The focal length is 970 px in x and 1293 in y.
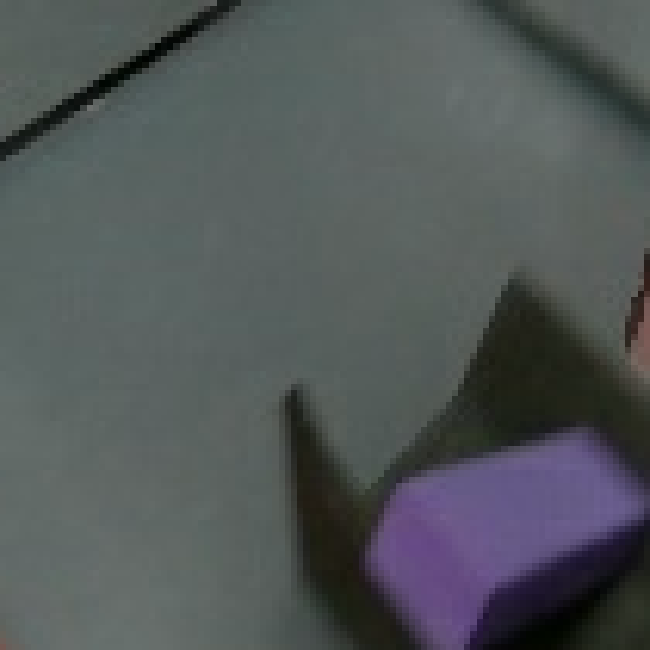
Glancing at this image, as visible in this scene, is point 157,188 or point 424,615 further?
point 157,188

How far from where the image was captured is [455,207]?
41.0cm

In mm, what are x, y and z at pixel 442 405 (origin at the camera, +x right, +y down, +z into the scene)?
(44, 22, 360)

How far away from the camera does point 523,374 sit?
33.8 centimetres

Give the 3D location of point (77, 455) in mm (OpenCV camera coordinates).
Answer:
(-89, 35, 356)

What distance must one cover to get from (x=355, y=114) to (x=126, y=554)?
18.7cm

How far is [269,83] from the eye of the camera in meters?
0.454

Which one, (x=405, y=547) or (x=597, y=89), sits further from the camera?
(x=597, y=89)

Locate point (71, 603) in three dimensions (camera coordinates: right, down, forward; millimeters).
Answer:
(-83, 69, 327)

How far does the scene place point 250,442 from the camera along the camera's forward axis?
1.167 ft

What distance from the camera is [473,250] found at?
397 millimetres

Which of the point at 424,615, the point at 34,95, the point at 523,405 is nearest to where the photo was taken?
the point at 424,615

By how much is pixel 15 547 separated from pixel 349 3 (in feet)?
0.848

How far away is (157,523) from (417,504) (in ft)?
0.416

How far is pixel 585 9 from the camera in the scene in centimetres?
44.0

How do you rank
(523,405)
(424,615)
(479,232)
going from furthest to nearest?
(479,232) → (523,405) → (424,615)

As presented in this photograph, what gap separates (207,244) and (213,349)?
43 millimetres

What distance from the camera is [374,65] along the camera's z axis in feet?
1.505

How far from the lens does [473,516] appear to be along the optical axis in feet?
0.817

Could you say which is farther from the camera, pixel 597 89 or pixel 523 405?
pixel 597 89

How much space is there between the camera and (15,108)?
0.430 m

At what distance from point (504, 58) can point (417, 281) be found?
116 mm

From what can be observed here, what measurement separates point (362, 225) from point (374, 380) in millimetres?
62
